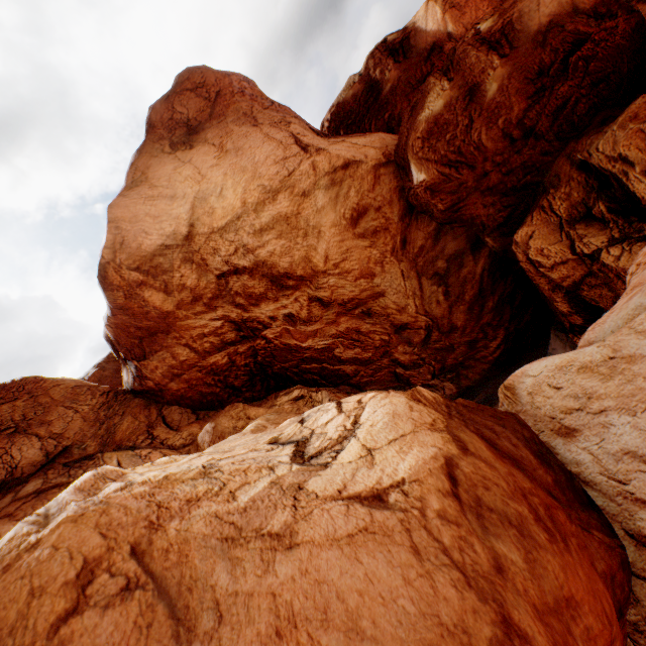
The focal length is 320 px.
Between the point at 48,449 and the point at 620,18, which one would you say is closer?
the point at 620,18

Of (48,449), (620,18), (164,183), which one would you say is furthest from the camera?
(48,449)

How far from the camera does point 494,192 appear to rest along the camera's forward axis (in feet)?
46.4

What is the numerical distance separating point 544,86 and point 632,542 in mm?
13628

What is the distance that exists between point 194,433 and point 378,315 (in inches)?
474

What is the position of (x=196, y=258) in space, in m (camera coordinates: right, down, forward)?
(-5.97, -3.02, 15.22)

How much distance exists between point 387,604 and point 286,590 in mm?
1211

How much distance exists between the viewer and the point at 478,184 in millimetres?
13766

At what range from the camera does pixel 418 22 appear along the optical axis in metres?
25.4

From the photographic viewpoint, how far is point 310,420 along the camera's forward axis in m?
8.07

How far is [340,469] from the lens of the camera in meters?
5.88

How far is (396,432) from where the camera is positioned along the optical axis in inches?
252

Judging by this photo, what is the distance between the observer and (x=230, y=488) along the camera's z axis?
5434 millimetres

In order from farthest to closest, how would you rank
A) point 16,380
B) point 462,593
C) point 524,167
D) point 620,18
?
point 16,380 > point 524,167 > point 620,18 > point 462,593

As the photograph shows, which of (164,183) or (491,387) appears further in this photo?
(491,387)

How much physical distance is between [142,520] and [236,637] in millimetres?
2122

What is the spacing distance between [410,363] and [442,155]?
33.5 ft

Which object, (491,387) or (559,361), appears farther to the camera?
(491,387)

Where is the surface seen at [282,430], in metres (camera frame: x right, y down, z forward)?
(-1.10, 2.90, 8.72)

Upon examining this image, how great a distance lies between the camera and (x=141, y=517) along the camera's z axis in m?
4.81

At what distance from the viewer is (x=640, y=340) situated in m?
5.60

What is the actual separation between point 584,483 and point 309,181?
47.1 feet

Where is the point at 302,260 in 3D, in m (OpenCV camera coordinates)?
(-0.95, -2.85, 14.81)
